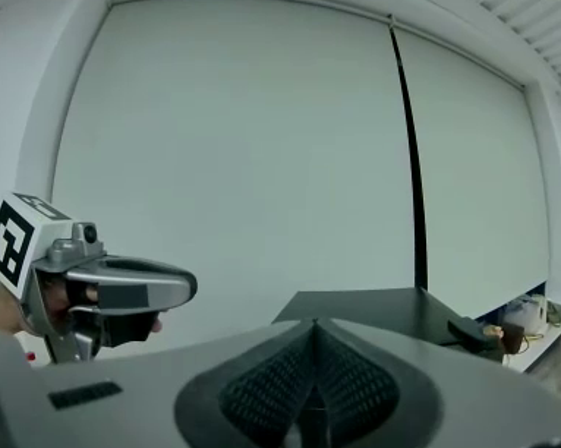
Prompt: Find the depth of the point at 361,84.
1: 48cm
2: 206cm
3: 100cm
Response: 3

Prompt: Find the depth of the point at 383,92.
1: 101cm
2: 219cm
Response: 1

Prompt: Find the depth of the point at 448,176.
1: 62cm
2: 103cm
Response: 2

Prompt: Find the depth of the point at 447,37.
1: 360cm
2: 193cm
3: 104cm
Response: 3

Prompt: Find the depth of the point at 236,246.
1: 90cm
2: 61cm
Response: 1

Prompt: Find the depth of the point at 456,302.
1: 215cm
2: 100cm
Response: 2

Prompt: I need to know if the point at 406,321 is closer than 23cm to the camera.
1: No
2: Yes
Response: 1

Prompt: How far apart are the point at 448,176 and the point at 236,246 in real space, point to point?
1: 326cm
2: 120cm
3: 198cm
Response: 2

